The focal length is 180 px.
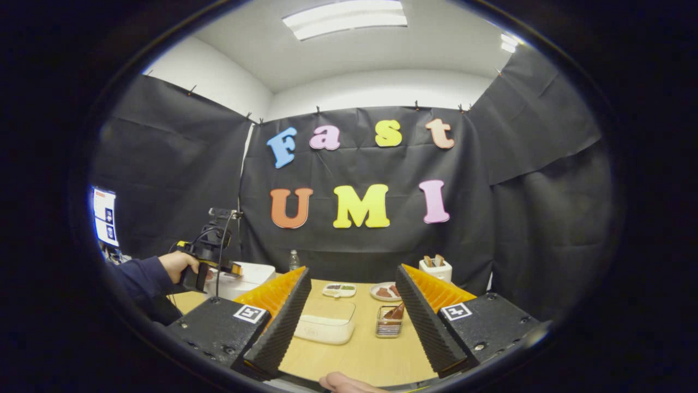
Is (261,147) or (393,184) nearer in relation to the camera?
(393,184)

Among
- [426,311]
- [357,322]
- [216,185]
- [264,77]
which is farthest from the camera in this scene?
[264,77]

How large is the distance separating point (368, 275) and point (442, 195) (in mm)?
758

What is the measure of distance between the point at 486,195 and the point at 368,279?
1050mm

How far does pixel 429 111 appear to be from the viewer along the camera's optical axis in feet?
4.077

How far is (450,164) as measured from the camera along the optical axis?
1072mm

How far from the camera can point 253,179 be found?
1.236 m

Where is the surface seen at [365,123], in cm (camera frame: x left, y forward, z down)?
(-11.8, 127.8, -68.5)

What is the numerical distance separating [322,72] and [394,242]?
257.9 centimetres

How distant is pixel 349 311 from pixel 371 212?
712 mm

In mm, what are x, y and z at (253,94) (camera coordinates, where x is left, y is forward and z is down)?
(1404, 1796, -1718)

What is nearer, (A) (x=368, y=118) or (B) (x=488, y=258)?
(B) (x=488, y=258)

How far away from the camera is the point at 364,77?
177.1 centimetres

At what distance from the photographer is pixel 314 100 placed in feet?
5.794

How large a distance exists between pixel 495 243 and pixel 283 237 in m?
1.492

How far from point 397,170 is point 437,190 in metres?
0.313

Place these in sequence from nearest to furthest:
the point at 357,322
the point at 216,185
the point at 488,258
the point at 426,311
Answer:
1. the point at 426,311
2. the point at 357,322
3. the point at 488,258
4. the point at 216,185

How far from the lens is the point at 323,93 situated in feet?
5.862

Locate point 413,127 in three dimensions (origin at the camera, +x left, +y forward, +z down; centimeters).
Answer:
(-50.6, 122.2, -64.8)

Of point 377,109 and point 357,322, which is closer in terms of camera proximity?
point 357,322

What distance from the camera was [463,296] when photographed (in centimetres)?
7.8

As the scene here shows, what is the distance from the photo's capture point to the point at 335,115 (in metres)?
1.338

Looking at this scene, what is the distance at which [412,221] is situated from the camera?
3.398 ft
